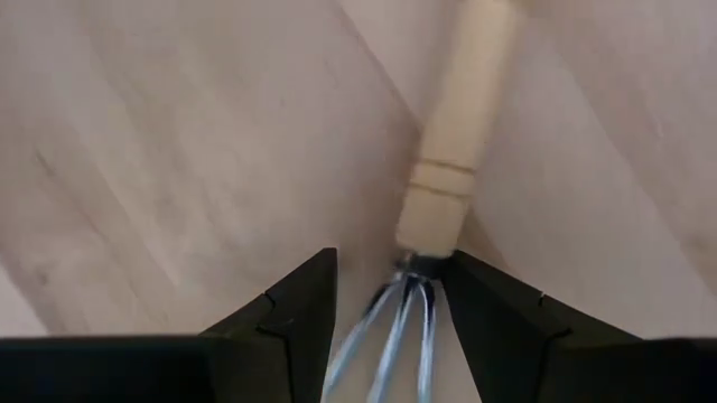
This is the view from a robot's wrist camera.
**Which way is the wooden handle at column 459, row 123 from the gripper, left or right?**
right

